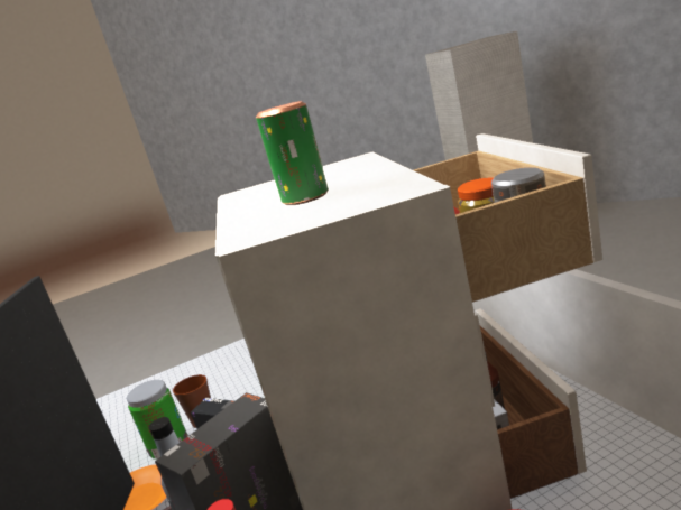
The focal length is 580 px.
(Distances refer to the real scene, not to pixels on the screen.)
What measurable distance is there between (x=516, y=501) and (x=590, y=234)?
1.310 ft

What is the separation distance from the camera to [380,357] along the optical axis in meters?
0.690

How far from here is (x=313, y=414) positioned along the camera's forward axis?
69.4 cm

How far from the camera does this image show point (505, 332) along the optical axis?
0.976 m

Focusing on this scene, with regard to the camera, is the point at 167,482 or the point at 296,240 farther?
the point at 167,482

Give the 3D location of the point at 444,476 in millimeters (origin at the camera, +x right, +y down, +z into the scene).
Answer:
(136, 290, 757)

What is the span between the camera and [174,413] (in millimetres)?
1152

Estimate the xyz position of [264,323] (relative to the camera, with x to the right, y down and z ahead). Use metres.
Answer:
(-0.085, 0.077, 0.650)

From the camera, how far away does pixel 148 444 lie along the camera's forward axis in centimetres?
114.0

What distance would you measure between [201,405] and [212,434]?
0.194 m

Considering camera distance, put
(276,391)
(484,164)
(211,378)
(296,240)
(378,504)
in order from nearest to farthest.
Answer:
(296,240)
(276,391)
(378,504)
(484,164)
(211,378)

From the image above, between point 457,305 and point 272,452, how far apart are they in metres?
0.354

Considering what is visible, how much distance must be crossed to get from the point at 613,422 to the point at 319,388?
539 millimetres

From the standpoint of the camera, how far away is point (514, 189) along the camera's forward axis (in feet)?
2.372

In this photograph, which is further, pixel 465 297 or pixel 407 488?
pixel 407 488

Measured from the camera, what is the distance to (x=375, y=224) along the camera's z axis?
643mm

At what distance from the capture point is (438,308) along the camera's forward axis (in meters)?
0.687
